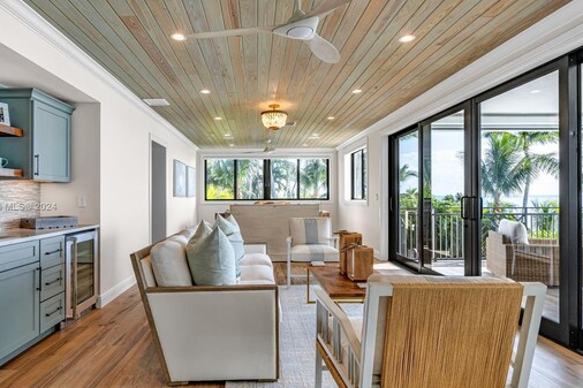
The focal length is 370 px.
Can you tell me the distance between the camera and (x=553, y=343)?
115 inches

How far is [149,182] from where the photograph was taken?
541 cm

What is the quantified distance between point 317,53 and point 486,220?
2466 millimetres

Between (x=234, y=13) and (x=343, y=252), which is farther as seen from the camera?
(x=343, y=252)

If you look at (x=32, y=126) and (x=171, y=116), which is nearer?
(x=32, y=126)

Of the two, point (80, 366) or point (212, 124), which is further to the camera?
point (212, 124)

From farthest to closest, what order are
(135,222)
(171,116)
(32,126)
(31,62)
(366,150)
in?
(366,150)
(171,116)
(135,222)
(32,126)
(31,62)

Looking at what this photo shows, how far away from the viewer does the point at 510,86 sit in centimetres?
349

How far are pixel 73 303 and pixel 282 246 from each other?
3.75m

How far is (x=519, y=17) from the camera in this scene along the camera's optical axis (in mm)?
2776

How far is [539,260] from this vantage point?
320 centimetres

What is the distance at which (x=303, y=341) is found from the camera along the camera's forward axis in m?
2.90

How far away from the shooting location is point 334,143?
8672 mm

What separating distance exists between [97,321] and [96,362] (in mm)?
948

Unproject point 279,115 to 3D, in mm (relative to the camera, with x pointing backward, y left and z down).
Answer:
(-4929, 167, -1031)

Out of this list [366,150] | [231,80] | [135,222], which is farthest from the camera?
[366,150]

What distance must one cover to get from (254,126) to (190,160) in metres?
2.67

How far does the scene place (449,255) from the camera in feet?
15.0

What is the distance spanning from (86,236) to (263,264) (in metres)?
1.75

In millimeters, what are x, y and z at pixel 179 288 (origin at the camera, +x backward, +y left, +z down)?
(-2135, 664, 558)

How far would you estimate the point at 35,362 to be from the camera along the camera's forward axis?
2.51m

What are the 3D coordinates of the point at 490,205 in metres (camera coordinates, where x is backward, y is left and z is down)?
(-3.72, -1.95, 0.12)

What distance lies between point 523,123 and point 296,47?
2.11 metres
